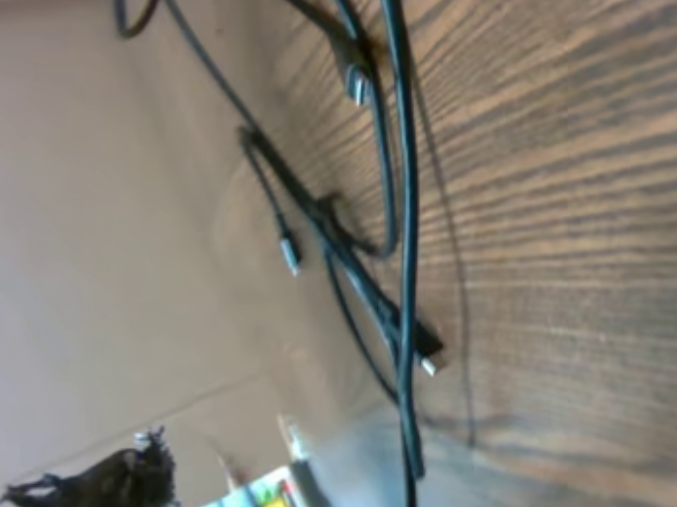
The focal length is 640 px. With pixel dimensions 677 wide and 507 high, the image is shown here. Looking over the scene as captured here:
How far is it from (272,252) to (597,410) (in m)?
0.38

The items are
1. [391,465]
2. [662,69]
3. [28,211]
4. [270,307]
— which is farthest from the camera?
[28,211]

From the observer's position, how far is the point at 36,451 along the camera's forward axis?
37.09 inches

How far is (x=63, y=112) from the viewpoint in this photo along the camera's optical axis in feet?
3.30

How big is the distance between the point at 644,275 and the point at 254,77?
0.27m

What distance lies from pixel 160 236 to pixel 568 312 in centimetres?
93.1

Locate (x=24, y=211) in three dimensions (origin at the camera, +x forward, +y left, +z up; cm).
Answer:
(97.8, 43.9, 6.0)

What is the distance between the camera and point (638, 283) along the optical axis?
121mm

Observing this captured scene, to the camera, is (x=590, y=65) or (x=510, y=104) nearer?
(x=590, y=65)

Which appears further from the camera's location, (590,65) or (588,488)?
(588,488)

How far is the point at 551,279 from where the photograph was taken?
0.498ft

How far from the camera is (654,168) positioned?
0.11 metres

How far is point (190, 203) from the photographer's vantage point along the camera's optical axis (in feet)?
3.38

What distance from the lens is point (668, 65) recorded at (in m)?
0.10

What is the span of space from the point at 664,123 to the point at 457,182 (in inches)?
3.18

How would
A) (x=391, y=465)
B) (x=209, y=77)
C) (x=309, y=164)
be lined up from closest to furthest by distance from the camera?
(x=309, y=164)
(x=391, y=465)
(x=209, y=77)

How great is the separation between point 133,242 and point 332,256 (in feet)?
2.46

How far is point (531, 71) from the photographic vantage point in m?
0.13

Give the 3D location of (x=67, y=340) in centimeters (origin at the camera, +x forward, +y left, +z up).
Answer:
(97.0, 37.9, -12.4)

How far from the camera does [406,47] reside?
0.574 feet

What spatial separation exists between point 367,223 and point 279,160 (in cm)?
11.1

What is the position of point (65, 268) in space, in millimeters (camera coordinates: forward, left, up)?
(982, 386, -21)

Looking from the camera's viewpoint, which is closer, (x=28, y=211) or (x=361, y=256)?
(x=361, y=256)
